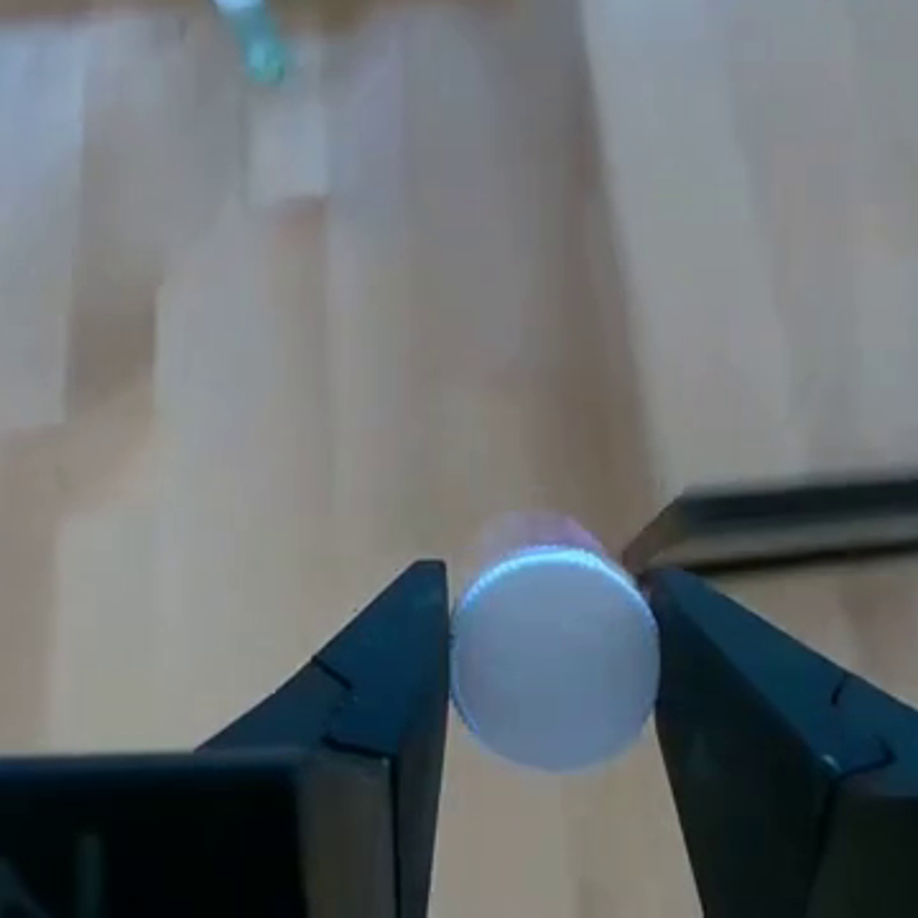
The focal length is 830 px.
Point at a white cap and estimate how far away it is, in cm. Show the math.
Pixel: (557, 648)
Edges: (555, 549), (555, 771)
Apparent size = 771 − 549 = 222 px
True size ≈ 2.9 cm
Depth = focal length × true size / apparent size = 830 × 2.9 / 222 = 10.8 cm
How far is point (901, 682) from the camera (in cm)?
37.6
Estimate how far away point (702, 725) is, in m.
0.089
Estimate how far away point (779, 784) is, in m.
0.071
